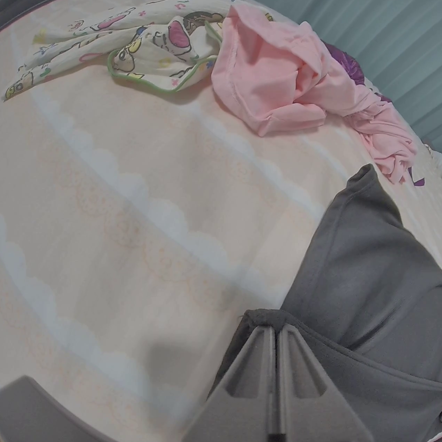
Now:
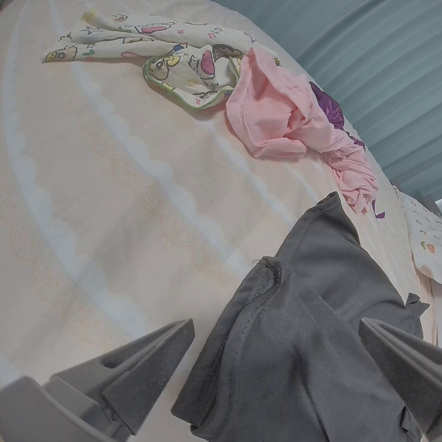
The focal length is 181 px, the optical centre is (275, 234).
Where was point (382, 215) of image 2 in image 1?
[421, 182]
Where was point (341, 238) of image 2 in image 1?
[381, 221]
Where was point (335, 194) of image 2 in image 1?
[370, 167]
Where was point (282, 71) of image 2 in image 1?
[276, 25]
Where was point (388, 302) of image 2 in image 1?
[436, 288]
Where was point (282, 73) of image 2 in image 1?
[277, 26]
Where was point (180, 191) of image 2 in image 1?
[162, 207]
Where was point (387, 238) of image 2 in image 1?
[428, 208]
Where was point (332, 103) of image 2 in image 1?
[346, 57]
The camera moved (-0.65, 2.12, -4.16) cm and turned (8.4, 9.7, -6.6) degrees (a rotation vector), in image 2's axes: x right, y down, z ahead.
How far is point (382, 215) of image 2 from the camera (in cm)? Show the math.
Match in image 1: (421, 182)
Lens distortion: too large to triangulate
Depth ~ 43.1 cm
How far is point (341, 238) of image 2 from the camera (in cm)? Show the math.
Match in image 1: (381, 221)
Lens distortion: too large to triangulate
Depth ~ 23.8 cm
